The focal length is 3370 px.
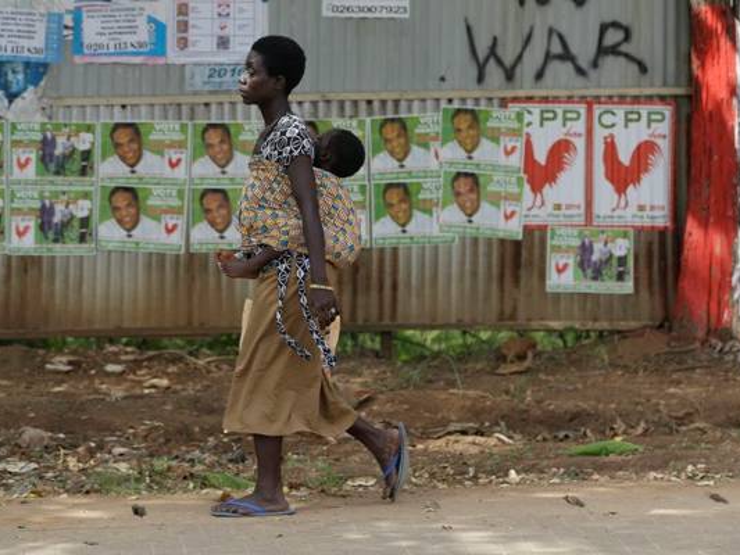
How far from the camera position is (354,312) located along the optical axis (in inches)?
742

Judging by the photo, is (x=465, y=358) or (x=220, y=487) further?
(x=465, y=358)

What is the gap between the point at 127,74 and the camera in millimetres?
18423

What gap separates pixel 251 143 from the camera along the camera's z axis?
60.9 feet

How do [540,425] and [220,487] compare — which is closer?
[220,487]

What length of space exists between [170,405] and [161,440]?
1147mm

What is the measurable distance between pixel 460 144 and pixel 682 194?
1323 mm

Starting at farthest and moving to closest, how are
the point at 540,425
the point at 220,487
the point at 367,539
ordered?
the point at 540,425
the point at 220,487
the point at 367,539

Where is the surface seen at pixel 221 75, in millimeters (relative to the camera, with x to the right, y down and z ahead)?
(-812, -1104, 18407)

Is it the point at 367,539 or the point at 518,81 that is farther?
the point at 518,81

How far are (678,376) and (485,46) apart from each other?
7.32 ft

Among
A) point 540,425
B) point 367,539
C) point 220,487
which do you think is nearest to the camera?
point 367,539

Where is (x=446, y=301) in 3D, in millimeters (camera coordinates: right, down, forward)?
(427, 136, 18843)

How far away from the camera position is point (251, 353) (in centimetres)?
1192

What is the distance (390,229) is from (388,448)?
629 centimetres

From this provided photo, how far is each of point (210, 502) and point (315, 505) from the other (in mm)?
406

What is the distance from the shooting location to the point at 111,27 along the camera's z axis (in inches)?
720

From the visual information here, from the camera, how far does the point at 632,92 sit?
1870 centimetres

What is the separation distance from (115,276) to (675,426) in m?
3.98

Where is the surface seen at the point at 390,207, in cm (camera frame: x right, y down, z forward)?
(12, -39, 1866)

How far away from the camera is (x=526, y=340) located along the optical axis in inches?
741

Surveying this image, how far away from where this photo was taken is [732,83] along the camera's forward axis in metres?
18.0

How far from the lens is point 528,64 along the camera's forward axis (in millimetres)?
18655
